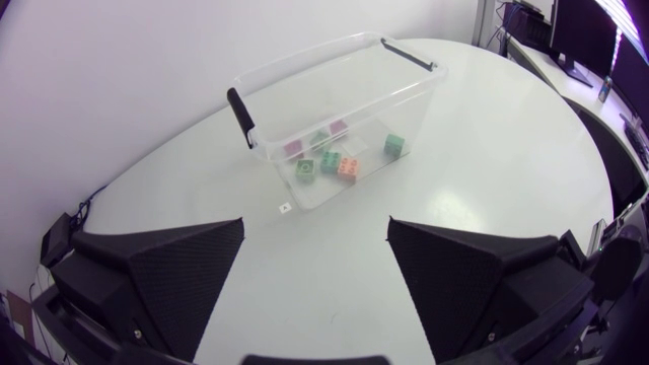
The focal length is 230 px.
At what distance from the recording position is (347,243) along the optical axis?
1.045ft

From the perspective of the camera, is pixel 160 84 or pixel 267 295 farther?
pixel 160 84

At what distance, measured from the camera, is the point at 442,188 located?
1.138ft

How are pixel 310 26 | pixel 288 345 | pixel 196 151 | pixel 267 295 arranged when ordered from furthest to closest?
pixel 310 26 > pixel 196 151 > pixel 267 295 > pixel 288 345

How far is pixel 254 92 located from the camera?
34.1 cm

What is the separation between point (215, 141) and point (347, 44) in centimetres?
36.1

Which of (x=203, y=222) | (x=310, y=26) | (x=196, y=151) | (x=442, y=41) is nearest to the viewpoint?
(x=203, y=222)

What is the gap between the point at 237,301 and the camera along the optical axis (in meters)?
0.28

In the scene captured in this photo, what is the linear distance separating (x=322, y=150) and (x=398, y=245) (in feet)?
0.58

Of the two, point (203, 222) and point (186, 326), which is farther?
point (203, 222)

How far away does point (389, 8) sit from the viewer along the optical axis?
65.3 cm

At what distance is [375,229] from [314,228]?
9.2cm

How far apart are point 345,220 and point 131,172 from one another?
586 mm

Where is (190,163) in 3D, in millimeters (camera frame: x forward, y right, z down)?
(473, -286, -4)

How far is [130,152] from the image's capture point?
0.50 m

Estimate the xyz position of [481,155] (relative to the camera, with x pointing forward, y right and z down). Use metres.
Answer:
(0.372, 0.332, -0.019)

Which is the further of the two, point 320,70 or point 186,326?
point 320,70

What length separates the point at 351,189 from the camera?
37.7 centimetres

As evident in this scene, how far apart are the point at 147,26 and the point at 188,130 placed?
1.005 ft

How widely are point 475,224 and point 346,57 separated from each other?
0.36m

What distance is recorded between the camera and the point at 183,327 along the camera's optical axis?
0.166 ft

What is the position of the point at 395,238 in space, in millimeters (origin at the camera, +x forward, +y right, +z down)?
(98, 37, 34)

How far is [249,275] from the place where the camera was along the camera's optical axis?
12.02 inches
